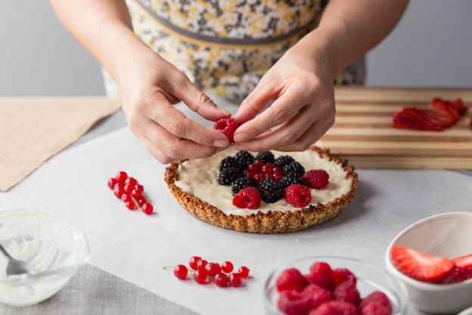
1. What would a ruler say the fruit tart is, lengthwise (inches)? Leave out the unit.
7.5
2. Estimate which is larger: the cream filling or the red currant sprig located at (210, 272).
cream filling
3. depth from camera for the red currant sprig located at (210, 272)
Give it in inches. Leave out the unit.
33.4
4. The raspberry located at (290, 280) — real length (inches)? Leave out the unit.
1.0
